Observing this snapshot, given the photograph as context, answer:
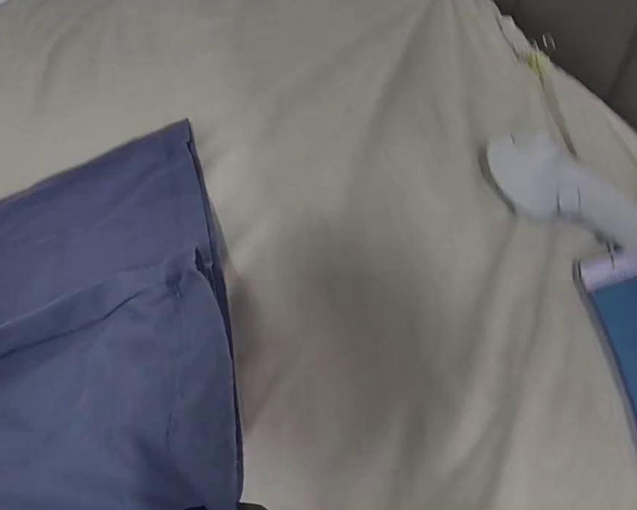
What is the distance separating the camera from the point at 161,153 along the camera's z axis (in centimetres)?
30.3

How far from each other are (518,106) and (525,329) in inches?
7.94

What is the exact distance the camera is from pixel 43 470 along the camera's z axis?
7.14 inches

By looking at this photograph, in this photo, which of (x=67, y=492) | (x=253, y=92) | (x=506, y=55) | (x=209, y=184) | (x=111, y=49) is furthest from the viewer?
(x=111, y=49)

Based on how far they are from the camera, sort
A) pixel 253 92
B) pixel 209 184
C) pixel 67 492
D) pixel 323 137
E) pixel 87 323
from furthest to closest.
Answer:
pixel 253 92, pixel 323 137, pixel 209 184, pixel 87 323, pixel 67 492

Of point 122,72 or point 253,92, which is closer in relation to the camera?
point 253,92

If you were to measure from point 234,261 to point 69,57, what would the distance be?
37.6cm

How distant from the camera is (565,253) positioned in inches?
10.36

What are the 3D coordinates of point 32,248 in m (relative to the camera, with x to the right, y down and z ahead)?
(-0.203, -0.012, 0.255)

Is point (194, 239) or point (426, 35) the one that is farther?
point (426, 35)

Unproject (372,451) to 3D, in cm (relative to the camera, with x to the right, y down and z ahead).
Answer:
(3.0, 9.8, 19.8)

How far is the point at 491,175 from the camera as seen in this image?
29.3 centimetres

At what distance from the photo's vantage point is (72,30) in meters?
0.458

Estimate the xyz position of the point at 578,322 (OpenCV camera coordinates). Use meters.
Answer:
(0.167, 0.035, 0.237)

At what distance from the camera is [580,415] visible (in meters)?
0.207

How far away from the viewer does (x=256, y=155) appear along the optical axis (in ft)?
0.979

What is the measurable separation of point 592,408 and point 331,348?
0.163 metres

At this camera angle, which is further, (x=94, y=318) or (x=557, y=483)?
(x=94, y=318)

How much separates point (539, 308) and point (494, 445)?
0.090 meters

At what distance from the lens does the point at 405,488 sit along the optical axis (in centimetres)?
18.8

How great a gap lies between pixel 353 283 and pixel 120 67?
0.334m

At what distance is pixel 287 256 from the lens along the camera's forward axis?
0.843ft

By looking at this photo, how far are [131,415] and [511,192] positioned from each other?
28.3 cm
